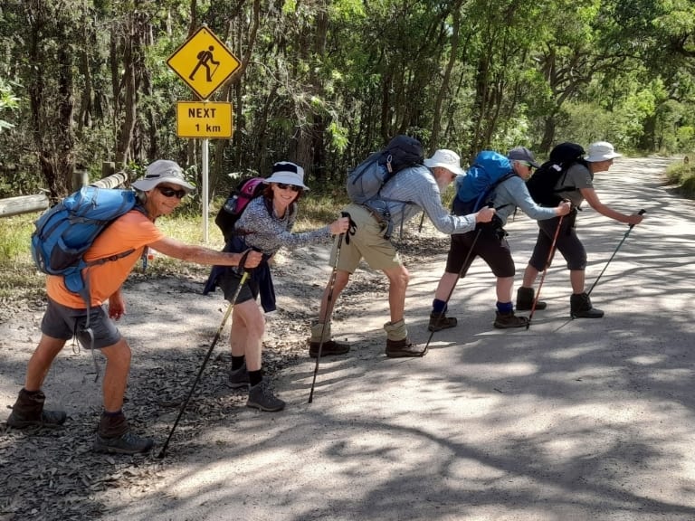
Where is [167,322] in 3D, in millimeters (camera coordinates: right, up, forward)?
(-1775, -612, 6668)

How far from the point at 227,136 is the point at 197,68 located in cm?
100

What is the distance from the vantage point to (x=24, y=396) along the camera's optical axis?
14.1 feet

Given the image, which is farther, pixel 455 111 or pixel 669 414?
pixel 455 111

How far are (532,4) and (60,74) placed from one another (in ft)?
39.2

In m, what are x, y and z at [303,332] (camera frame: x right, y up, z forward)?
(-0.47, -0.77, 7.21)

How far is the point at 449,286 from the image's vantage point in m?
6.59

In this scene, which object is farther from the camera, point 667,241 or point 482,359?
point 667,241

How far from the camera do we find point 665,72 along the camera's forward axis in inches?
953

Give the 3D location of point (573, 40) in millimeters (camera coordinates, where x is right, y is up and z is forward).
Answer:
(8035, 7842, 24016)

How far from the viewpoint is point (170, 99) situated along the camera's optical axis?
16203mm

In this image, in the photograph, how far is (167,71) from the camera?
43.4 feet

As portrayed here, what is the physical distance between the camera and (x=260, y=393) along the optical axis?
4.93m

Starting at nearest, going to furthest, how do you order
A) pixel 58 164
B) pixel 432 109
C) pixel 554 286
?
pixel 554 286, pixel 58 164, pixel 432 109

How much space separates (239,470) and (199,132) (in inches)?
250

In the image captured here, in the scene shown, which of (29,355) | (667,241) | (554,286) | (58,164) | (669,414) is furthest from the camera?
(58,164)

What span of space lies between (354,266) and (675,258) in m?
6.29

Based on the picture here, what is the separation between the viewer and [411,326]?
7.12 meters

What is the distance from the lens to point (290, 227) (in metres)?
4.93

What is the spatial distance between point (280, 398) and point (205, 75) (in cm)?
564

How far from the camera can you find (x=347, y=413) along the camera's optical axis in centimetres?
479

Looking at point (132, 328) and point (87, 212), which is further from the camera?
point (132, 328)

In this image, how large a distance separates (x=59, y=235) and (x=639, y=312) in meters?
5.68
